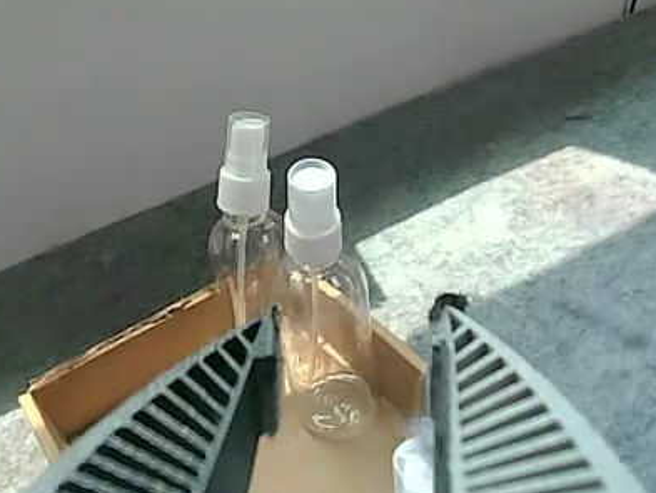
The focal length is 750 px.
Seen from the camera, the box floor at (299, 490) lies at a depth of 338 millimeters.
Seen from the camera, of the spot at (224, 234) and the spot at (581, 5) the further one is the spot at (581, 5).
The estimated depth of the spot at (206, 318) from the camera is 390 millimeters.
The estimated depth of the spot at (184, 106) from the camera is 485 millimeters.
Of the two, the spot at (553, 487) and the spot at (616, 325), the farther is the spot at (616, 325).
The distance from the camera to the spot at (461, 2) is 563 millimeters.
Measured in 3D, the distance from the box floor at (299, 490) to the spot at (616, 325) is 184 millimeters.
